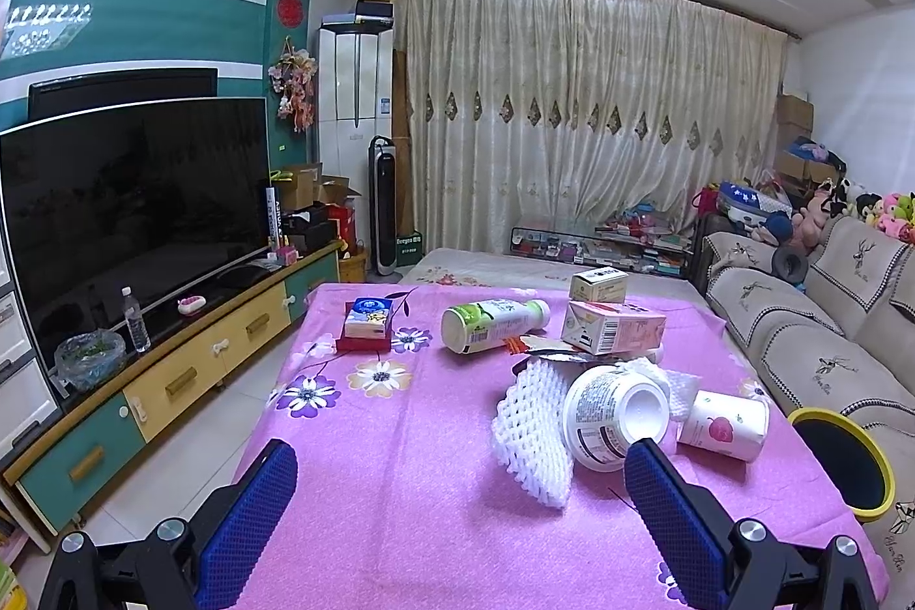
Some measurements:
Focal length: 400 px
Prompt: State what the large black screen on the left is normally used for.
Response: It is normally used for watching programmes and videos.

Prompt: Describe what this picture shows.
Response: A living room with a table under a pink flowered cloth holding boxes, a bottle and other packaging, with a television on the left and a sofa on the right.

Prompt: How wide should I open the fingers to get around the toppled bottle at (491, 322)? Answer in inches. Answer in a sentence.
Response: In reality, the toppled bottle at (491, 322) is 2.2 inches wide.

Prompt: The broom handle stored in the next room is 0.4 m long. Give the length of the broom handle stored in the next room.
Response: 0.4 m

Prompt: what depth is the tipped white tub at (614, 420) at
Answer in inches. Answer in a sentence.
Response: The distance between the camera and the tipped white tub at (614, 420) comes out to 10.8 inches.

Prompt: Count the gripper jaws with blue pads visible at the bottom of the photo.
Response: Two jaws

Prompt: How far off is the small box at (598, 285) from whoever took this picture? Answer in inches. Answer in a sentence.
Response: The small box at (598, 285) appears at a camera distance of 15.4 inches.

